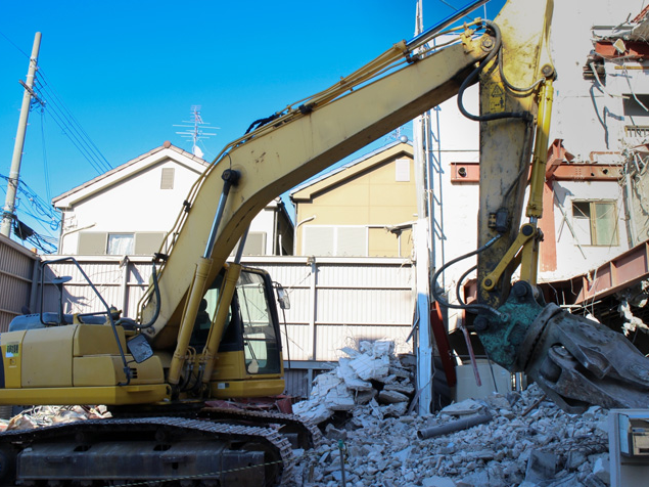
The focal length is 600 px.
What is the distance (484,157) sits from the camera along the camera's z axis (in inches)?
188

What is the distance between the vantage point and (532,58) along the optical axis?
15.5ft

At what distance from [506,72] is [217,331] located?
3911mm

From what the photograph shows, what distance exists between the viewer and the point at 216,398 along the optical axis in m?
6.66

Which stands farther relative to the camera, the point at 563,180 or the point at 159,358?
the point at 563,180

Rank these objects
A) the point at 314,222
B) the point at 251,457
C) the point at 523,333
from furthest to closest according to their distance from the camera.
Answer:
the point at 314,222
the point at 251,457
the point at 523,333

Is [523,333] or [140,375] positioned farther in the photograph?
[140,375]

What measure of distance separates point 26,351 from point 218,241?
2344mm

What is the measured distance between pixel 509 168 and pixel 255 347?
3701 mm

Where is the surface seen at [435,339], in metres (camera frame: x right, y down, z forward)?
(2.51, 2.15, 13.56)

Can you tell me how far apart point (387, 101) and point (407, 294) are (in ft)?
30.5

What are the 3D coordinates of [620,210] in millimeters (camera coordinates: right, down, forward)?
(7357, -825, 14987)

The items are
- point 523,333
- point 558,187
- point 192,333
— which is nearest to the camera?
point 523,333

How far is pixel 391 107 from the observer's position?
5278 millimetres

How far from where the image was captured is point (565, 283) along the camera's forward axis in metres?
13.0

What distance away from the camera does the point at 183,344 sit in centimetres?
625

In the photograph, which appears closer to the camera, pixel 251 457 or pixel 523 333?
pixel 523 333

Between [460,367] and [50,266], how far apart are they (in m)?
10.0

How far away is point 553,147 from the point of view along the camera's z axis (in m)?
14.9

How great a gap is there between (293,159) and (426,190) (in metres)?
10.1

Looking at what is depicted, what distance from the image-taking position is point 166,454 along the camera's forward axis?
577 cm

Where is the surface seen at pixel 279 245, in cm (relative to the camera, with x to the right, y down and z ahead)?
(-141, 5, 1886)

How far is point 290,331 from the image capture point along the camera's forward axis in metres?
14.2
